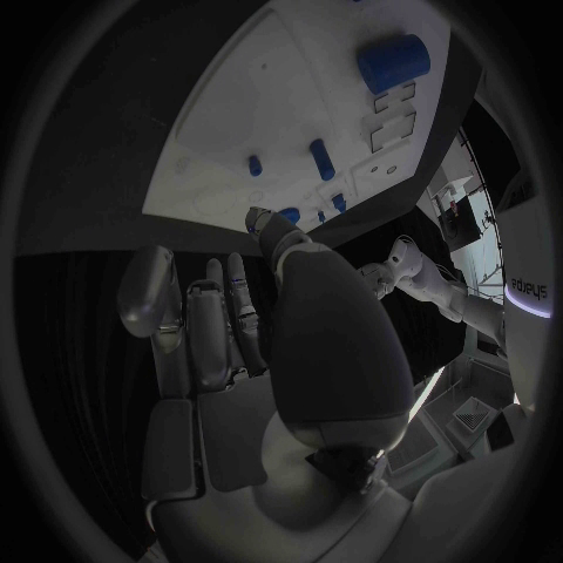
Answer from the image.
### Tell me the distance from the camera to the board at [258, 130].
about 11.7 cm

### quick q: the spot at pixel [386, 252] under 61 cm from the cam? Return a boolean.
false

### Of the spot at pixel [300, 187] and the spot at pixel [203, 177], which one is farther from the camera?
the spot at pixel [300, 187]

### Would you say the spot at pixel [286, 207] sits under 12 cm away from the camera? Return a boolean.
false

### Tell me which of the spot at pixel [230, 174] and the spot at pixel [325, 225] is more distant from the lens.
the spot at pixel [325, 225]

